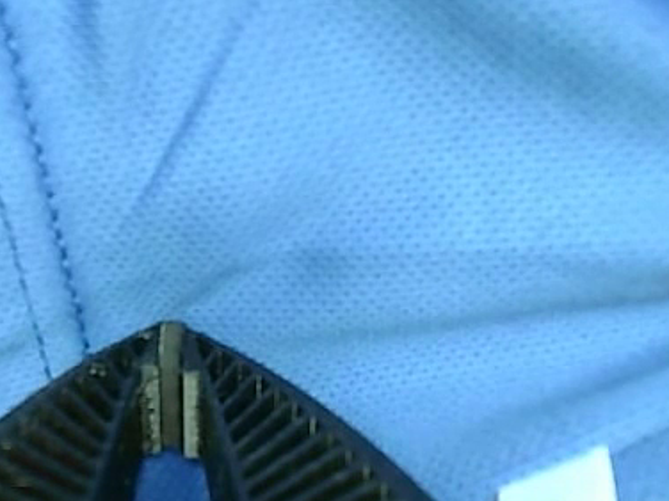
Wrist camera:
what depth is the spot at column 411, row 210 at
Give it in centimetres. 12.7 centimetres
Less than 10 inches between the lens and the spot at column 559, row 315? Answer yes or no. yes
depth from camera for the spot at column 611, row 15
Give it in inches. 4.9 inches
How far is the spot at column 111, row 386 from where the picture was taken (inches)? 4.4 inches
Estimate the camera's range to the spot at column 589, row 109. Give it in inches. 5.1 inches
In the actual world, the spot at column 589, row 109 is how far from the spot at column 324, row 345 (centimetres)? 5.6 centimetres
